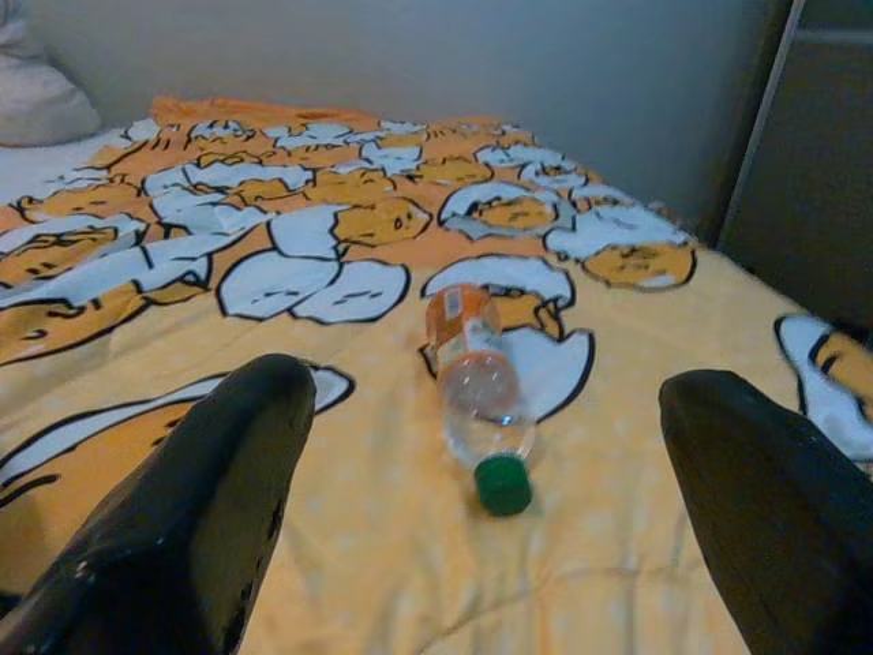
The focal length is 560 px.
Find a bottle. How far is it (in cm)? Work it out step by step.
Location: (486, 422)
Endpoints: (443, 413), (520, 388)
Size in the image = √((520 − 443)² + (413 − 388)²) = 81 px
Real size ≈ 5.3 cm
Depth = focal length × real size ÷ size in the image = 560 × 5.3 ÷ 81 = 36.6 cm
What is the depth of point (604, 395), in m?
0.392
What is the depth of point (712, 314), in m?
0.489
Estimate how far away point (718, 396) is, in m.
0.087
